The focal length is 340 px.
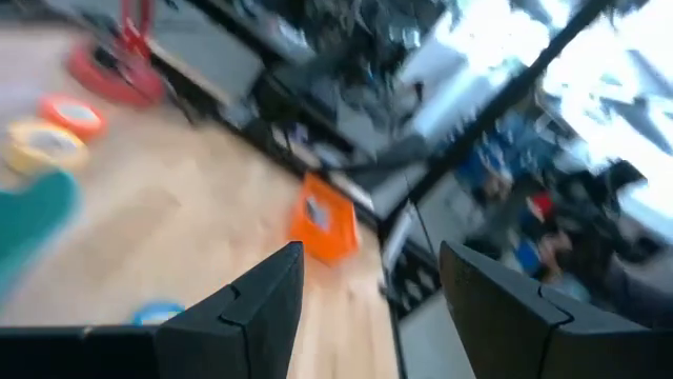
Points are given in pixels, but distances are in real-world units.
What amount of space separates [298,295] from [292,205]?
543mm

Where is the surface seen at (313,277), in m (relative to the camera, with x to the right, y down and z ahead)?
(-0.038, 0.127, 0.510)

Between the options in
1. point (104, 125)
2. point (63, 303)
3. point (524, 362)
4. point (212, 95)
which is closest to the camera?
point (524, 362)

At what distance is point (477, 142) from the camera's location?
0.679 meters

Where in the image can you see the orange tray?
(323,219)

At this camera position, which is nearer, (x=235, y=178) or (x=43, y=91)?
(x=43, y=91)

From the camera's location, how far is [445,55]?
13.734 ft

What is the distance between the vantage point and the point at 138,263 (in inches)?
13.32

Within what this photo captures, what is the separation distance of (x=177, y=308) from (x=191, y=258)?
0.092 m

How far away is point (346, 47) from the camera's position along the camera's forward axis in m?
0.769

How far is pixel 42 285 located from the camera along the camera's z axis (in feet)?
0.879

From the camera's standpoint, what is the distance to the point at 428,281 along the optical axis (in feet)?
2.720

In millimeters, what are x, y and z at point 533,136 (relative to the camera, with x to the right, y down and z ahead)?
(2426, -702, 4222)

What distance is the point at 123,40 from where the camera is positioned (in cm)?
52.6

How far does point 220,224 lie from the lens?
0.462 meters

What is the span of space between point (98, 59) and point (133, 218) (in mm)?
295

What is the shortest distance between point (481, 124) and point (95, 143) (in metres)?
0.639

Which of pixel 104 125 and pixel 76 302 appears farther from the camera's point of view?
pixel 104 125
